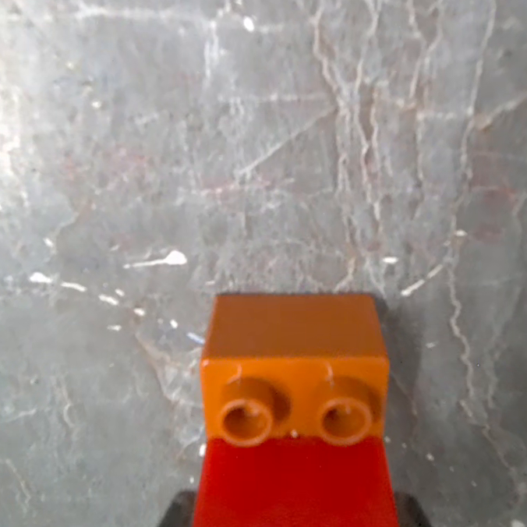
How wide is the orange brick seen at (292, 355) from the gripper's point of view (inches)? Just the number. 1.3
